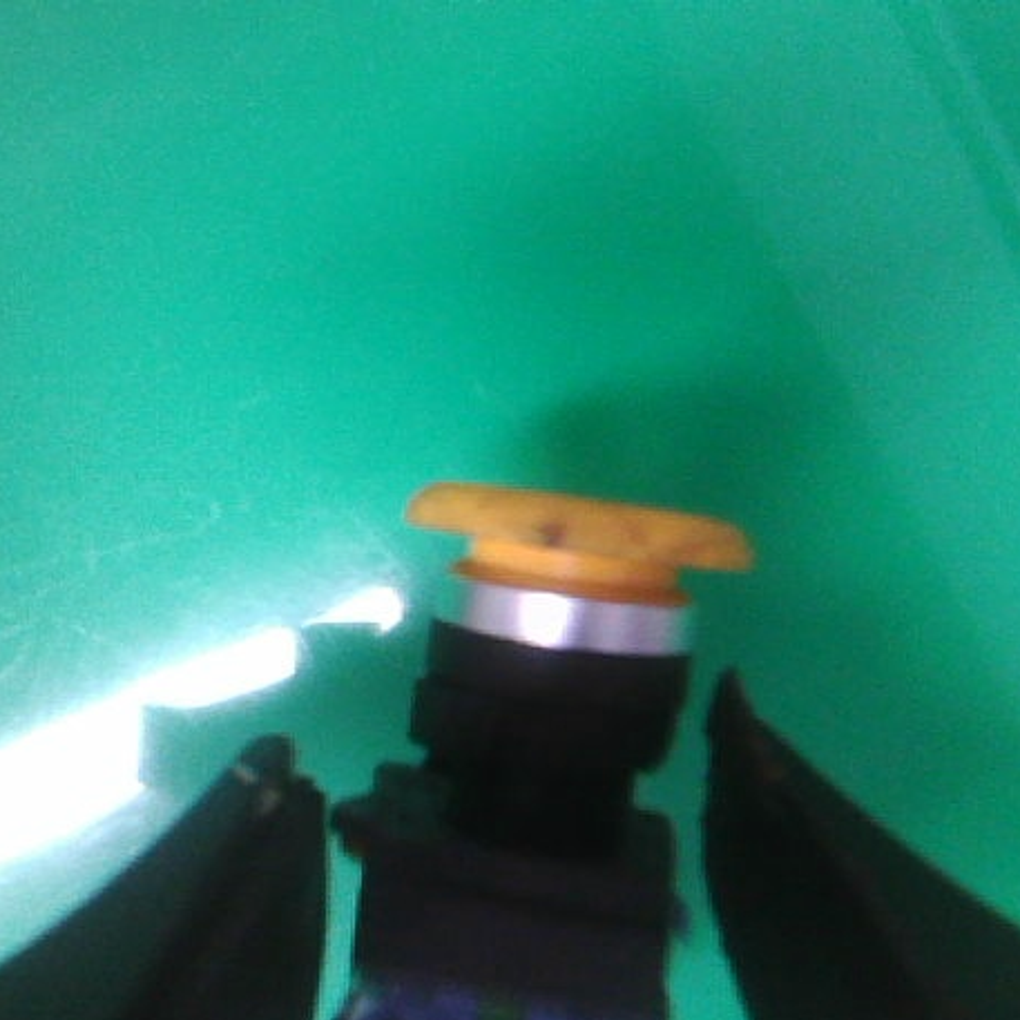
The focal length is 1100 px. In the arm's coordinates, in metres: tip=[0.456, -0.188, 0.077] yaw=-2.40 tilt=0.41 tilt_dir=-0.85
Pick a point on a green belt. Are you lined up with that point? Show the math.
Green belt: pixel (119, 291)
Where the gripper would land: (516, 811)
Error right in the picture ≈ -0.052 m
Error up in the picture ≈ 0.066 m
Picture right, in the arm's axes = (cos(yaw), sin(yaw)) = (cos(-2.40), sin(-2.40)) = (-0.737, -0.675)
Picture up, in the arm's axes = (-sin(yaw), cos(yaw)) = (0.675, -0.737)
Move = error right × picture right + error up × picture up = -0.052 × (-0.737, -0.675) + 0.066 × (0.675, -0.737) = (0.083, -0.014) m
Goal = tip + move = (0.456, -0.188) + (0.083, -0.014) = (0.539, -0.202) m
Length of the move = √(0.083² + (-0.014)²) = 0.084 m
Lined up (within 0.02 m)? 0.084 ≥ 0.02, so no
